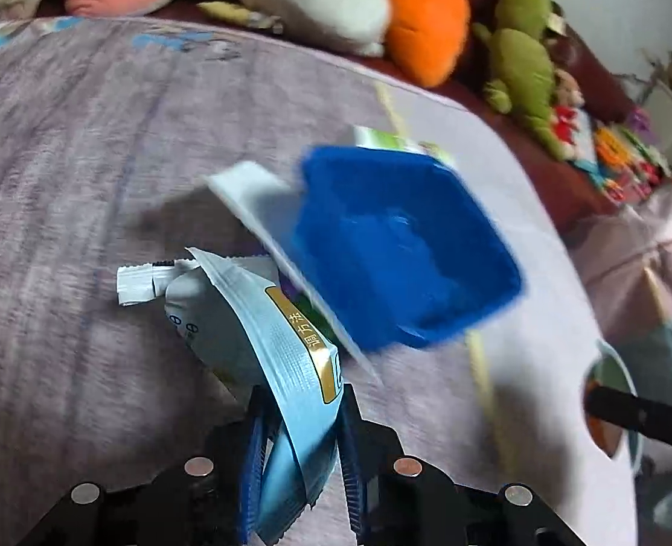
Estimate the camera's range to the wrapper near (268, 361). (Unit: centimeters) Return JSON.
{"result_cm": 10}
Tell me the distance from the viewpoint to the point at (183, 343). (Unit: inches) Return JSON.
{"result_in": 6}
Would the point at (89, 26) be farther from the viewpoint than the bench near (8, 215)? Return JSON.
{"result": true}
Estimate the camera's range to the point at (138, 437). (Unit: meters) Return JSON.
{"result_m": 0.13}
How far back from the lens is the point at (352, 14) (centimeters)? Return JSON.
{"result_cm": 47}
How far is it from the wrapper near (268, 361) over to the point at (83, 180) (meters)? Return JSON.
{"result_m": 0.18}
